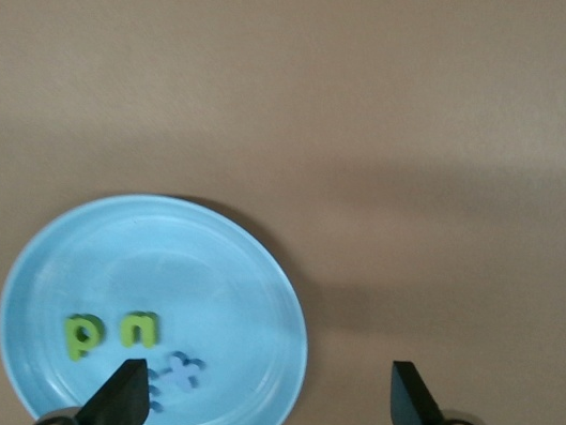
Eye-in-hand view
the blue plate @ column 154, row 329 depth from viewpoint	28.2 cm
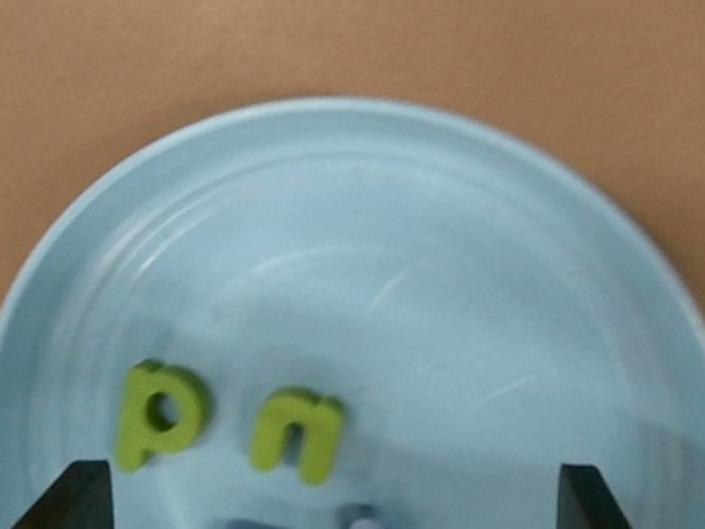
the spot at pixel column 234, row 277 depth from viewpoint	21.6 cm
